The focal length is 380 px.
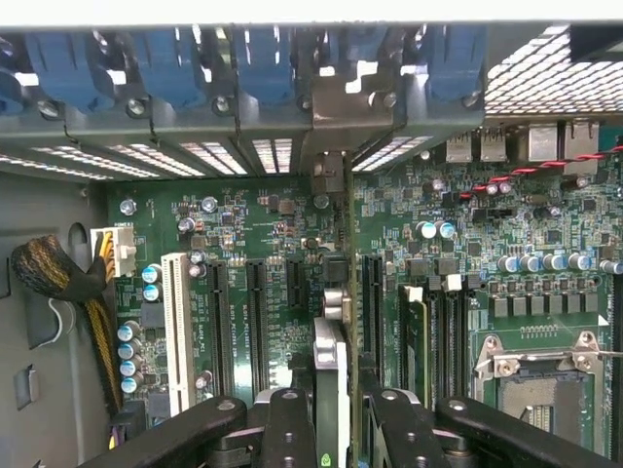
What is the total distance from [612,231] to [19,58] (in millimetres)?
273

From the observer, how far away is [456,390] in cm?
21.3

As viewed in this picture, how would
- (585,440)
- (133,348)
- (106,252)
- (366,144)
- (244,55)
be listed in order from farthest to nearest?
(585,440) → (133,348) → (106,252) → (366,144) → (244,55)

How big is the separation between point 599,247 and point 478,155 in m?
0.093

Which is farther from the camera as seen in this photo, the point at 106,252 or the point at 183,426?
the point at 106,252

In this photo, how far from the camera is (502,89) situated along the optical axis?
13.6 cm

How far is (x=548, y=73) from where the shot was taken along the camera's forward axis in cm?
12.1

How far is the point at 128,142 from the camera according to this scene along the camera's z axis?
0.341ft

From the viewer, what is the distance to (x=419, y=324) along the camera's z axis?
0.613ft

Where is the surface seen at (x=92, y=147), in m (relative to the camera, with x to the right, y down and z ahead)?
(-0.061, -0.026, 0.107)

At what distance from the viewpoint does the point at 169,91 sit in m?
0.083

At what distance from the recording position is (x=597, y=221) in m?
0.215

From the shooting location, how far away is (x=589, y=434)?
22.1cm

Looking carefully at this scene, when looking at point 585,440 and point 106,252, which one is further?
point 585,440

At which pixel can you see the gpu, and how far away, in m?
[331,376], 0.127 m

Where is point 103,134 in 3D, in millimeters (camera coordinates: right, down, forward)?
(-51, -26, 94)

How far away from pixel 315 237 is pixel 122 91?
13.1 centimetres

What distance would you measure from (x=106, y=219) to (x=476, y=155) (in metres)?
0.196
